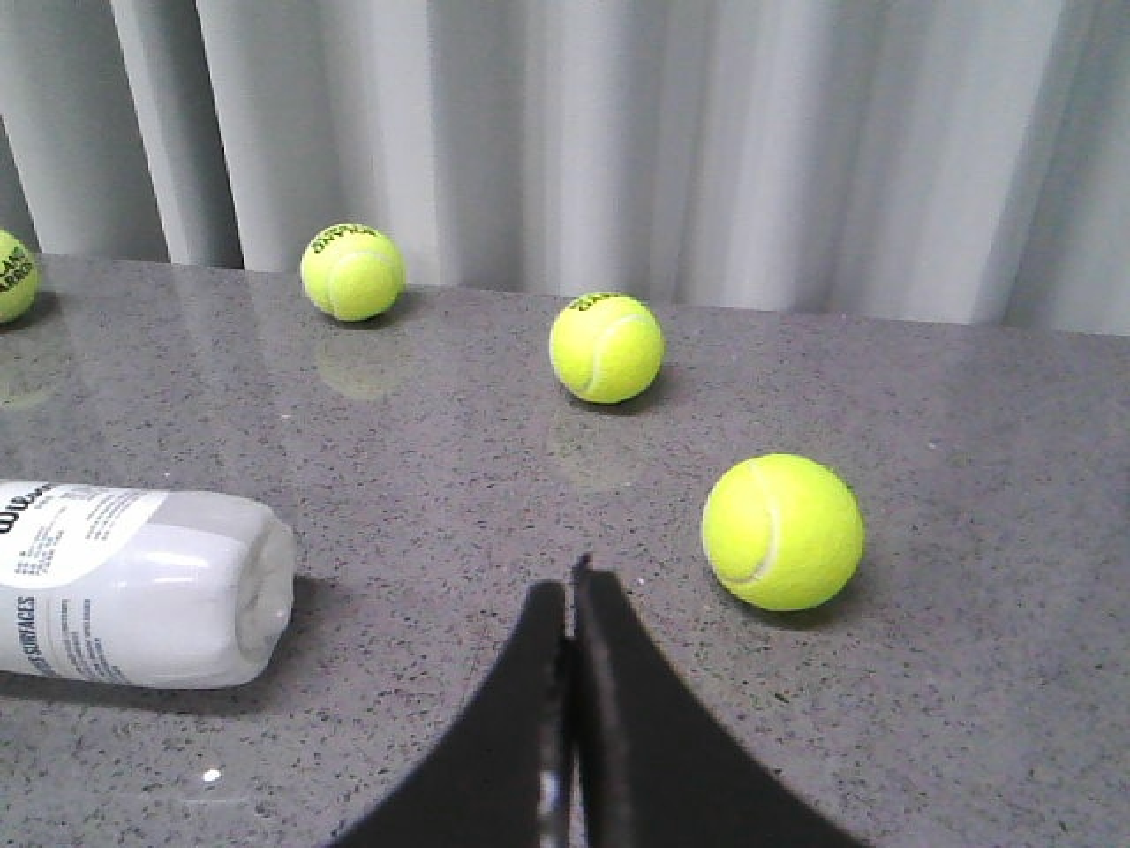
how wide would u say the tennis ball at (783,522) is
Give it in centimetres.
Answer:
7 cm.
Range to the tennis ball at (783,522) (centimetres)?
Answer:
35 cm.
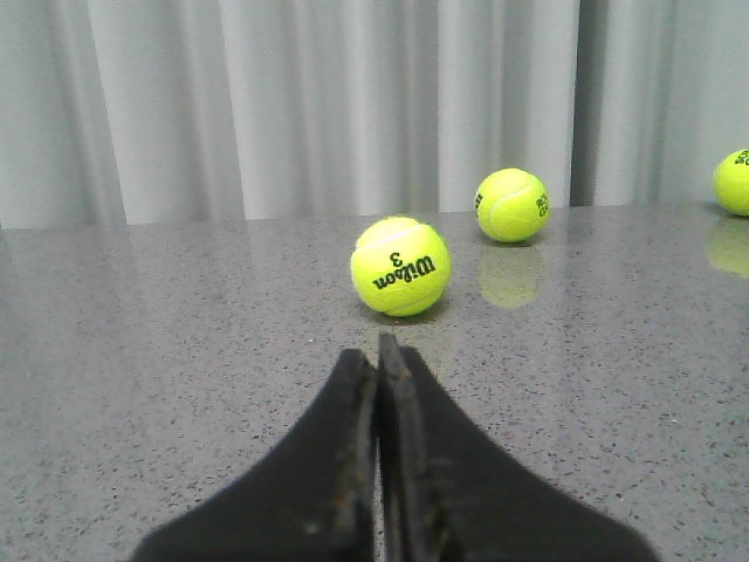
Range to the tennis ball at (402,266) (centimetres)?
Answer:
36 cm.
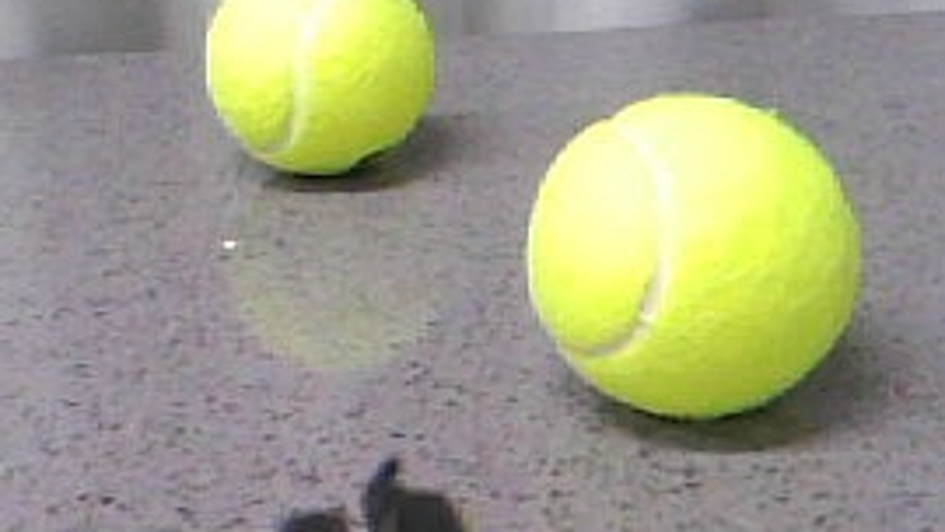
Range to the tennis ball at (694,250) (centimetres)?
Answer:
33 cm.
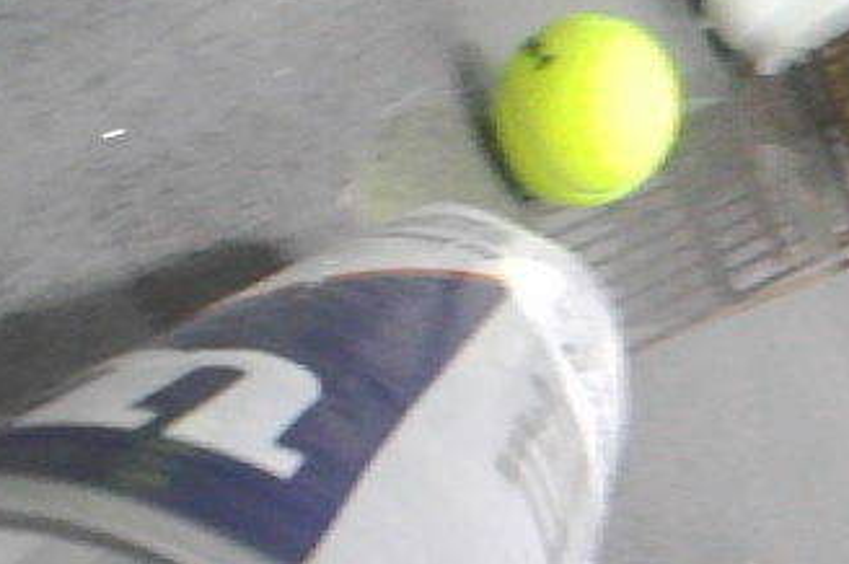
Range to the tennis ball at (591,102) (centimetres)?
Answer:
43 cm.
